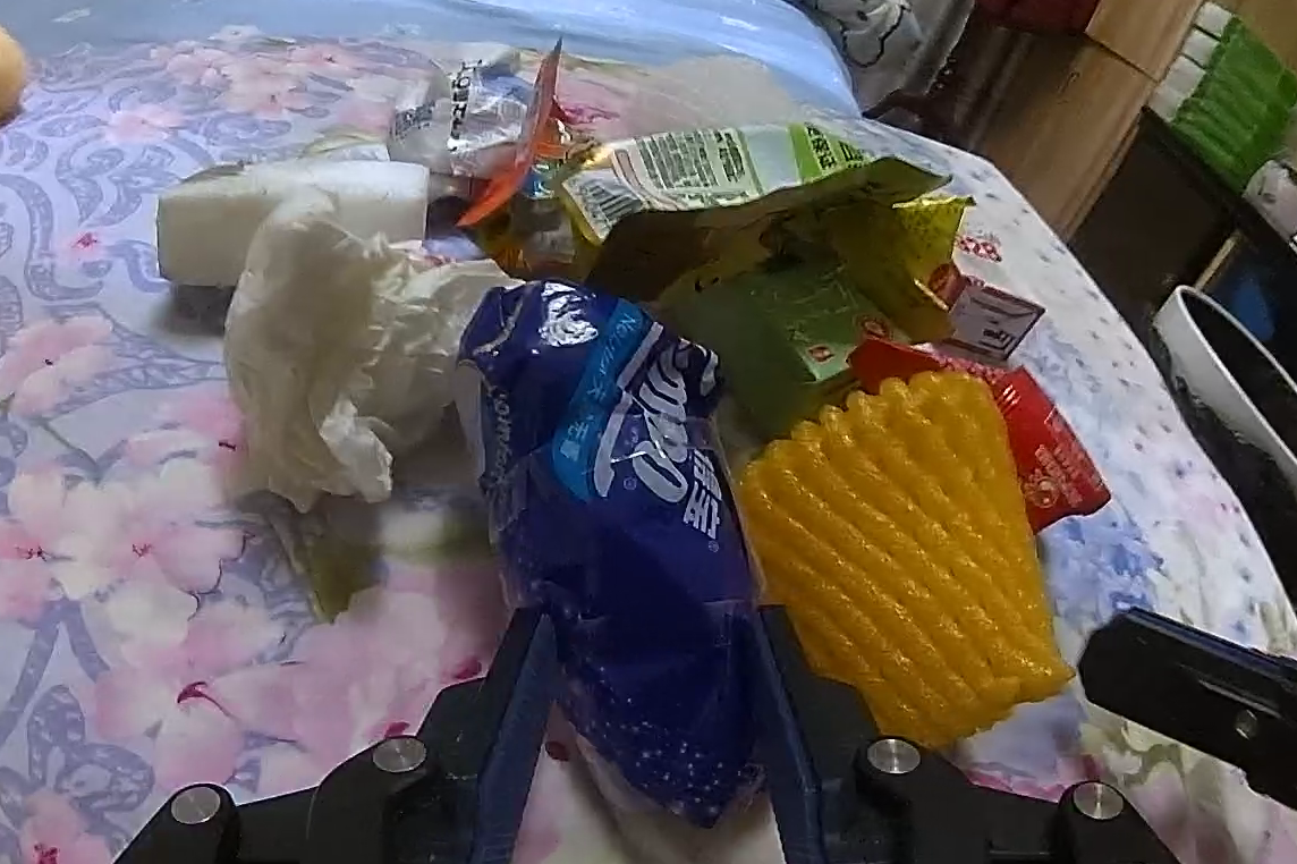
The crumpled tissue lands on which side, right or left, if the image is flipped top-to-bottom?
left
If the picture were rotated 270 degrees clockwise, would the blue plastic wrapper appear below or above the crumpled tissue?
above
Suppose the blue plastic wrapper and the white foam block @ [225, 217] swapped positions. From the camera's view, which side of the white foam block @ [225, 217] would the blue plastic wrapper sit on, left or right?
left
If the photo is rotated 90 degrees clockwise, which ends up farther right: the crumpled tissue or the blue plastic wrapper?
the crumpled tissue
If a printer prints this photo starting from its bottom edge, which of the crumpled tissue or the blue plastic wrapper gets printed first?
the blue plastic wrapper
